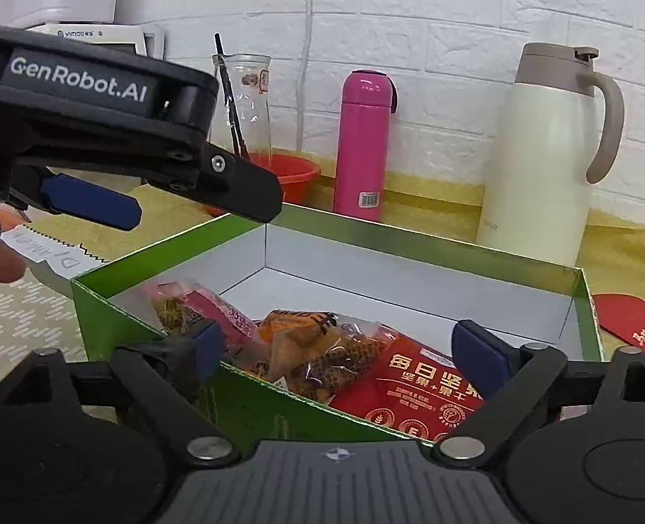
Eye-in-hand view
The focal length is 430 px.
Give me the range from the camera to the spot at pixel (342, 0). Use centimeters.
approximately 53 centimeters
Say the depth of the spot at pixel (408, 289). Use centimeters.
approximately 35 centimeters
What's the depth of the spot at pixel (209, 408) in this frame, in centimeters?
approximately 18 centimeters
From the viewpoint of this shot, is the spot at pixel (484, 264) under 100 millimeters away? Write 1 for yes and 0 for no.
0
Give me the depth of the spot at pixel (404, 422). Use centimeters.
approximately 20 centimeters
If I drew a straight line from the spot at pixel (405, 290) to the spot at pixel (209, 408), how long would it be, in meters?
approximately 0.21 meters
